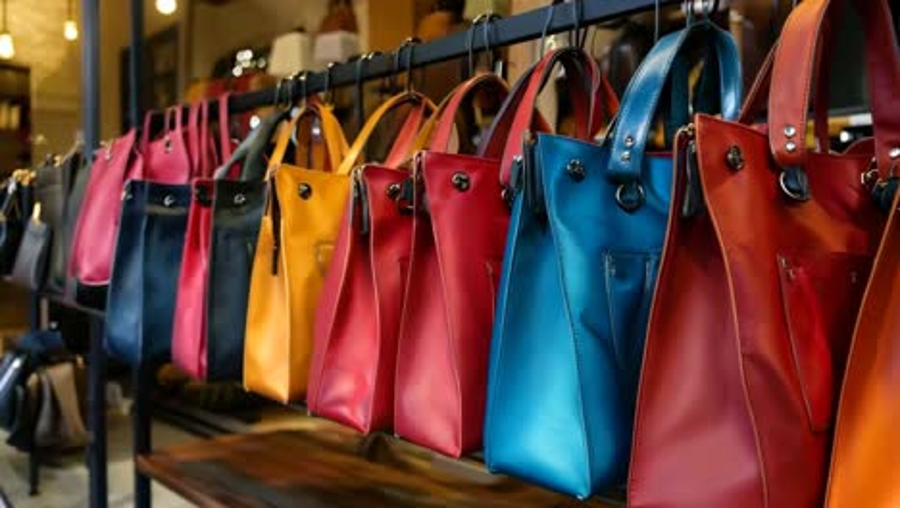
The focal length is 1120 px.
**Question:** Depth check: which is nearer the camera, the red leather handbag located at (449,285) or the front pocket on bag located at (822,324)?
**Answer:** The front pocket on bag

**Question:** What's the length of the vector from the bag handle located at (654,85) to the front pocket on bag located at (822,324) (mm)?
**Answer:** Around 270 mm

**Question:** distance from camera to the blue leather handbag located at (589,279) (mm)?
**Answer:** Around 1063 mm

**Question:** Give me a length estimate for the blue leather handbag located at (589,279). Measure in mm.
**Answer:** Around 446 mm

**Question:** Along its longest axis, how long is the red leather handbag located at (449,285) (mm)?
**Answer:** Around 396 mm

